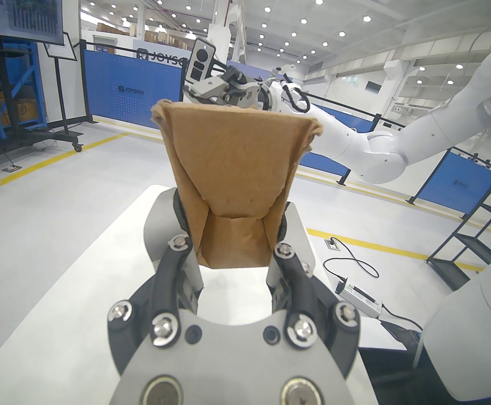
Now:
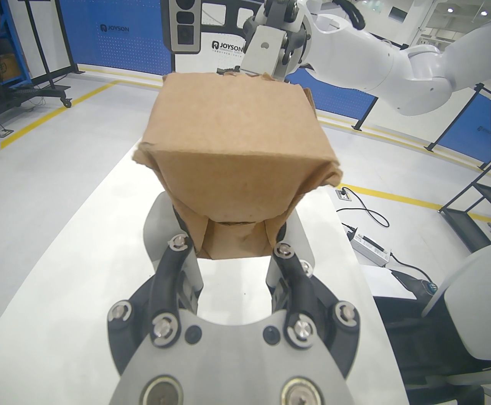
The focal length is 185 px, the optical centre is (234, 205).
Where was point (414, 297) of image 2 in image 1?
[404, 348]
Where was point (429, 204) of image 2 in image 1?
[416, 255]
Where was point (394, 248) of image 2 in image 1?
[385, 299]
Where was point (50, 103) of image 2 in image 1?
[61, 146]
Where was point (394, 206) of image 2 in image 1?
[382, 256]
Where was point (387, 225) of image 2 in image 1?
[377, 276]
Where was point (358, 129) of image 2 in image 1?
[342, 184]
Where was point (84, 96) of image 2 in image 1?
[95, 144]
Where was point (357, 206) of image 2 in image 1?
[346, 256]
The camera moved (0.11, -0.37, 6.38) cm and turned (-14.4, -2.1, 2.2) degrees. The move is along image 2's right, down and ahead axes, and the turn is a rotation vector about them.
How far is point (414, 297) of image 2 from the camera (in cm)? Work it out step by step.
Same point in image 1: (404, 348)
Lens distortion: too large to triangulate
Estimated depth ≈ 62.0 cm
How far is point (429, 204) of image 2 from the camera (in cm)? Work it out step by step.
Same point in image 1: (416, 255)
Lens distortion: too large to triangulate
Estimated depth ≈ 172.6 cm
